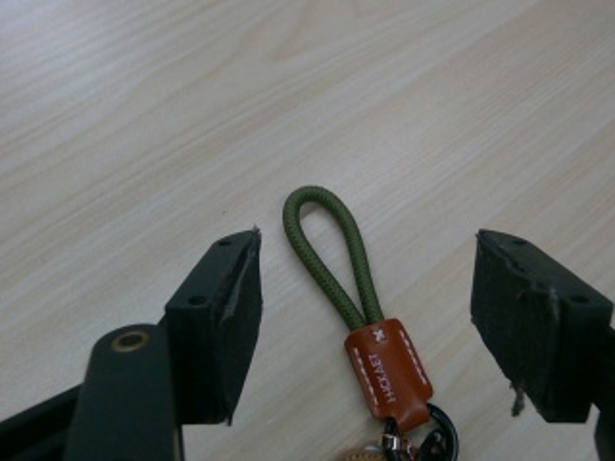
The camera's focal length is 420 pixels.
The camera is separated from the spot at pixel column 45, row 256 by 17.7 centimeters.
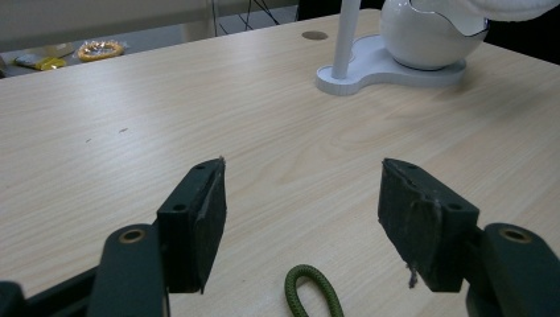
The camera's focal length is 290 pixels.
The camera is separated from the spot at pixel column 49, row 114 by 30.6 centimeters.
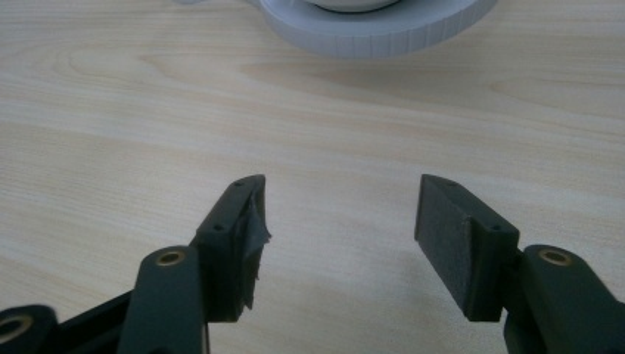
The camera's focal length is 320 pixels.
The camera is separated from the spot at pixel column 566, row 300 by 5.4 centimeters.
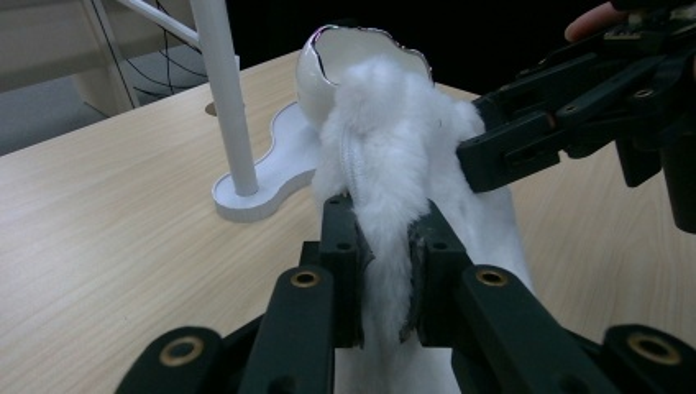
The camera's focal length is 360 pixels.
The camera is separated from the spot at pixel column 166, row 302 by 23.4 centimeters.
